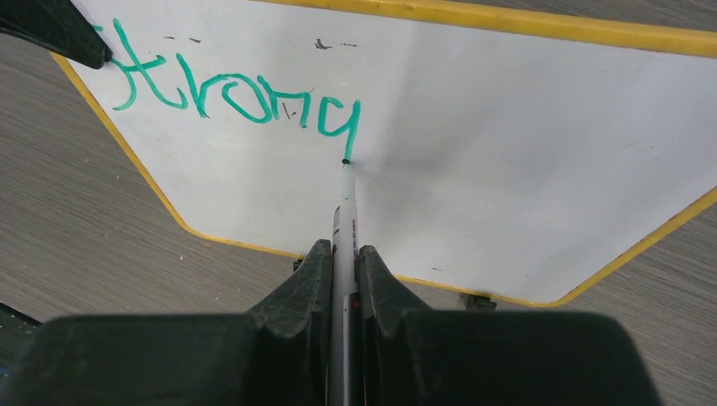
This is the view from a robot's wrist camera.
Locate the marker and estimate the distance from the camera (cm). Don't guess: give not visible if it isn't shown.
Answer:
(345,199), 16 cm
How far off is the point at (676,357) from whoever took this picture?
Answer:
29 cm
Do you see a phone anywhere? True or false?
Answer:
false
